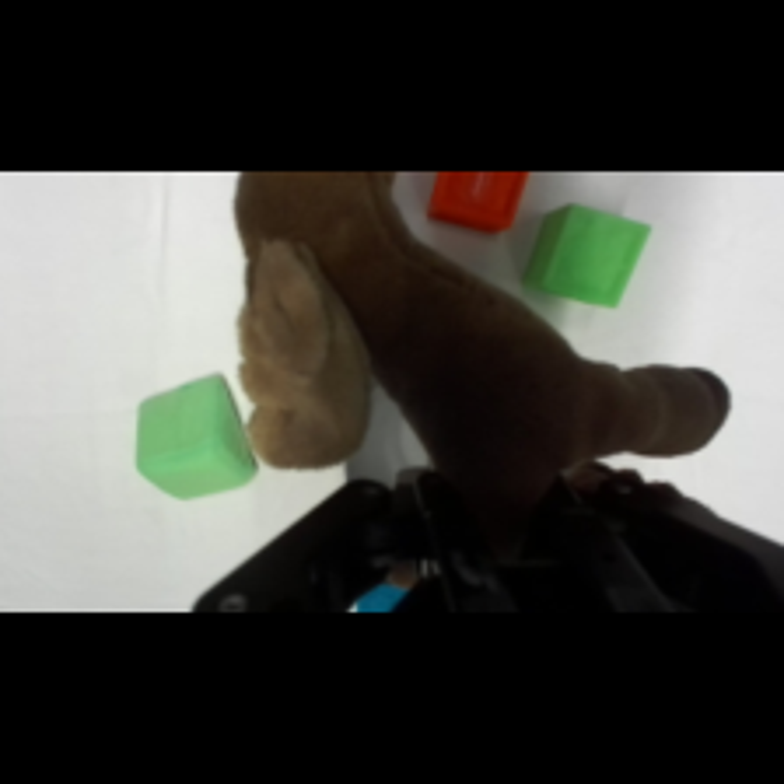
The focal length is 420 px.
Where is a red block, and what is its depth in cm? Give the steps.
Position in the image: (477, 194)
Endpoints: (428, 203), (516, 203)
Size in the image = 516 − 428 = 88 px
Actual size ≈ 5.6 cm
Depth = focal length × actual size / size in the image = 420 × 5.6 / 88 = 26.7 cm
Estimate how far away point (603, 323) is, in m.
0.343
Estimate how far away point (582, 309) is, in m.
0.340
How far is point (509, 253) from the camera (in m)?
0.331
